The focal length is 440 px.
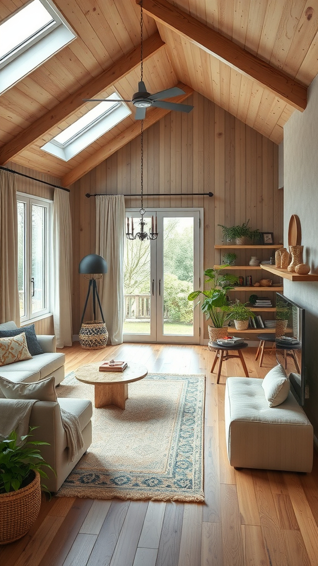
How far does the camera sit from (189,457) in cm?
333

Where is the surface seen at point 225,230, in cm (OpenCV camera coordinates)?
(110, -86, 720)

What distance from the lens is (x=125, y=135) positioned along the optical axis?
708 cm

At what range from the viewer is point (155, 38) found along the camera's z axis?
17.4 feet

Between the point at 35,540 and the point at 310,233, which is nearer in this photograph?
the point at 35,540

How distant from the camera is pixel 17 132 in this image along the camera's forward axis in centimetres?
527

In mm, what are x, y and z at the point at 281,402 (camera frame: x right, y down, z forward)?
(934, 909, 3334)

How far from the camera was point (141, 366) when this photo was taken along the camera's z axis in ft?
15.0

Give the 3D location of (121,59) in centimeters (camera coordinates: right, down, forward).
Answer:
(-45, -268, 524)

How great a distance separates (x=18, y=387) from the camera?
2873mm

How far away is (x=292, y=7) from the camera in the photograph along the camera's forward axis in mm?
3061

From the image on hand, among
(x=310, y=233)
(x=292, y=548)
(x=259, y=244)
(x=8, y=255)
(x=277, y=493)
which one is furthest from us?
(x=259, y=244)

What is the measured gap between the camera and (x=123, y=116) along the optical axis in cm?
653

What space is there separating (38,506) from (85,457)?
892 millimetres

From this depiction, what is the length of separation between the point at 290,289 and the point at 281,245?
2.33m

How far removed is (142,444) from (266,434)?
3.44 feet

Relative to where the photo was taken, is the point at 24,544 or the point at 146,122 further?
the point at 146,122

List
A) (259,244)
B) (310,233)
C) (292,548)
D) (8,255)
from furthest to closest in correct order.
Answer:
(259,244)
(8,255)
(310,233)
(292,548)

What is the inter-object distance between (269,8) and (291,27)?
218 millimetres

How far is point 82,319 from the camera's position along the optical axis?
727 cm

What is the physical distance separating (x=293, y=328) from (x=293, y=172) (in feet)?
5.54

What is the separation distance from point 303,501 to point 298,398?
3.03ft

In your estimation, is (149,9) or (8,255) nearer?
(149,9)
